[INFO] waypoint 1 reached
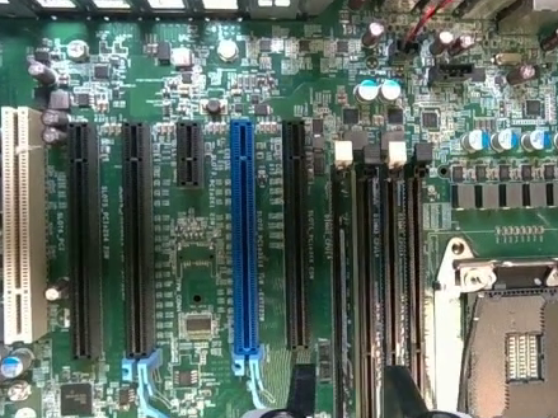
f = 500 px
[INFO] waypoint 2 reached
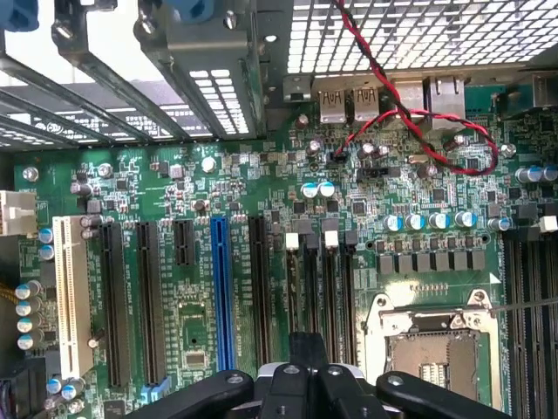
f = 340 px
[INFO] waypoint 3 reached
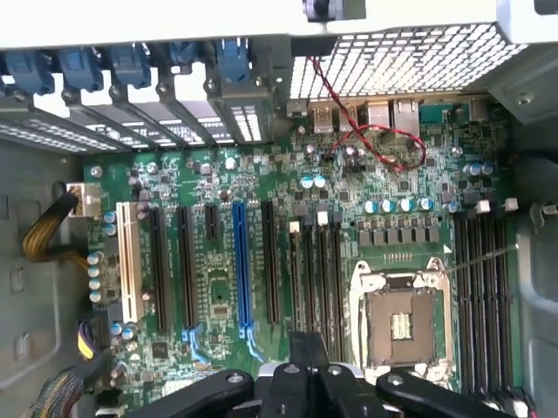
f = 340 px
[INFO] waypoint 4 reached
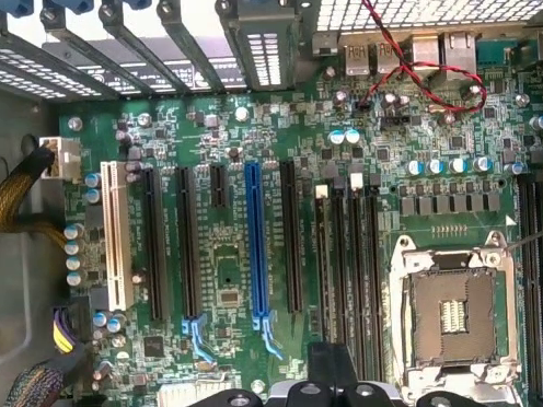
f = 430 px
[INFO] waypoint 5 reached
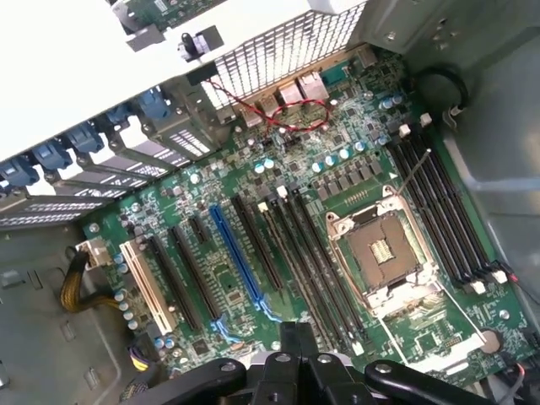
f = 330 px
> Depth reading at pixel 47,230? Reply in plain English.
262 mm.
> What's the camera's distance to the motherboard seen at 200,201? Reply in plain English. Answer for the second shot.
About 191 mm from the camera.
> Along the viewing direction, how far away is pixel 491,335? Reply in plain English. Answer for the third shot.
The depth is 255 mm.
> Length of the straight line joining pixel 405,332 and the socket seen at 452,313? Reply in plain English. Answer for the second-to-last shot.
approx 31 mm
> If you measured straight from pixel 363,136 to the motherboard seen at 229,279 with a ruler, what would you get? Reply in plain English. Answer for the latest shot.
I get 174 mm.
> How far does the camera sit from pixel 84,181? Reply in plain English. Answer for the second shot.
Pixel 84,181 sits about 192 mm away.
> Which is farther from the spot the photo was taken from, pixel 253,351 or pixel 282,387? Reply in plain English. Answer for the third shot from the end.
Pixel 253,351.
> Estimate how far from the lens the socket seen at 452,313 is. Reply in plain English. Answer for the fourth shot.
Roughly 257 mm from the viewpoint.
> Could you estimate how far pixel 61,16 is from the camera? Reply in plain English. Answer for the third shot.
Close to 103 mm.
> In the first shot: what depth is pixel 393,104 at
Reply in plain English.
Somewhere near 203 mm.
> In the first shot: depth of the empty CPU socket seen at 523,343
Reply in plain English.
The empty CPU socket seen at 523,343 sits about 206 mm away.
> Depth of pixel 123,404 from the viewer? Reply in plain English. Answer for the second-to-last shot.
I'd estimate 268 mm.
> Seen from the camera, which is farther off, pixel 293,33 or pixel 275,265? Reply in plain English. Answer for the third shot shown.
That's pixel 275,265.
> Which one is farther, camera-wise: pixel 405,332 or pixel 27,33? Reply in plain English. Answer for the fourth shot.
Pixel 405,332 is the farther one.
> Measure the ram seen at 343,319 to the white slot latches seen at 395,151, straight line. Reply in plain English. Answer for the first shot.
About 71 mm apart.
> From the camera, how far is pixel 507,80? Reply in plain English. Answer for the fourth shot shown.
It's roughly 251 mm from the lens.
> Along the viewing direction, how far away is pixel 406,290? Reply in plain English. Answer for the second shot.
The camera is 194 mm from pixel 406,290.
